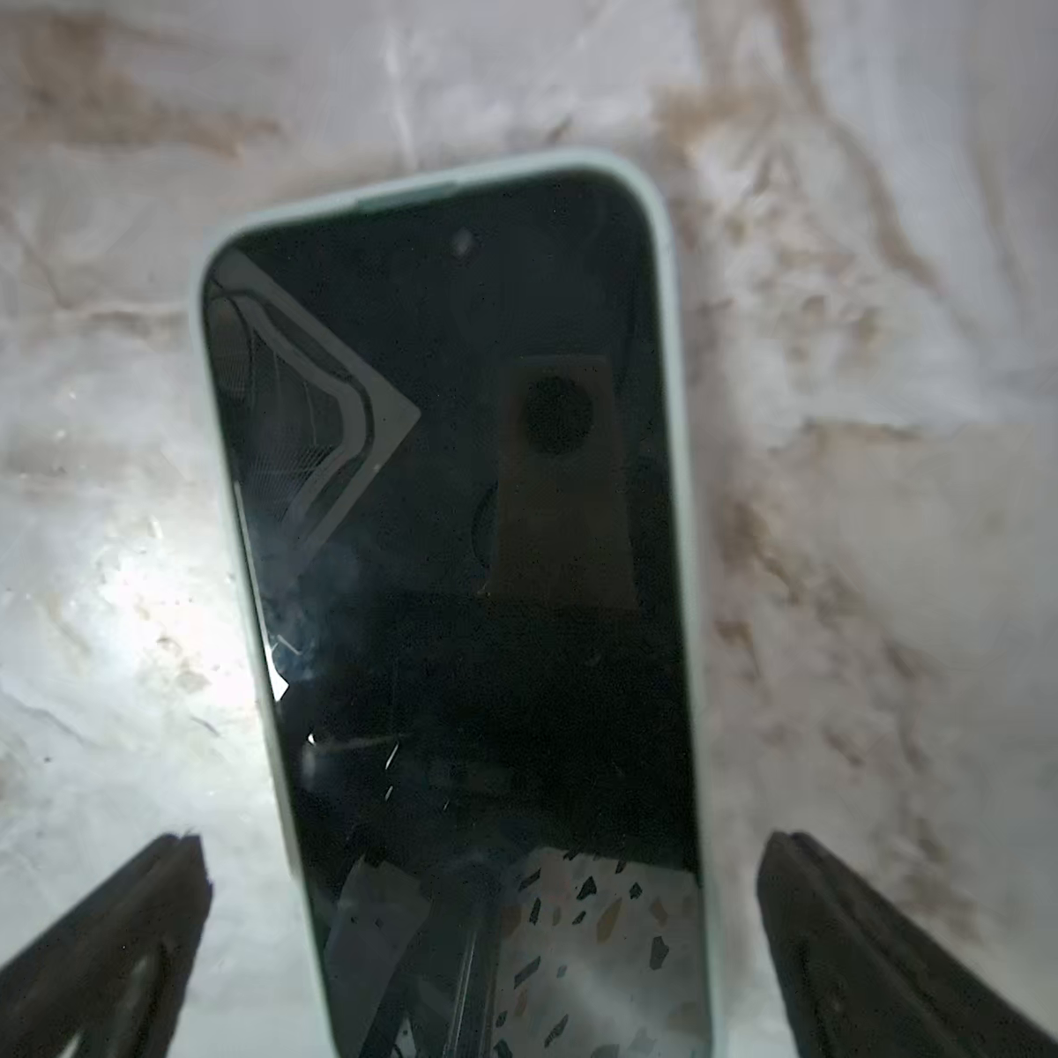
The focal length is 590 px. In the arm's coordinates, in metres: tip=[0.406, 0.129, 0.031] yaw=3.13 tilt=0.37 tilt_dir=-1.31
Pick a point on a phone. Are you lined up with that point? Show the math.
Phone: pixel (450, 550)
Spot straight below the gripper: (497, 823)
Offset right in the picture ~ -0.009 m
Offset up in the picture ~ 0.046 m
Picture right, in the arm's axes = (cos(yaw), sin(yaw)) = (cos(3.13), sin(3.13)) = (-1.000, 0.012)
Picture up, in the arm's axes = (-sin(yaw), cos(yaw)) = (-0.012, -1.000)
Move = offset right * picture right + offset up * picture up = -0.009 * (-1.000, 0.012) + 0.046 * (-0.012, -1.000) = (0.008, -0.046) m
Target = tip + move = (0.406, 0.129) + (0.008, -0.046) = (0.414, 0.083) m
Distance to move = sqrt(0.008**2 + (-0.046)**2) = 0.047 m
Lined up (within 0.02 m)? 0.047 >= 0.02, so no
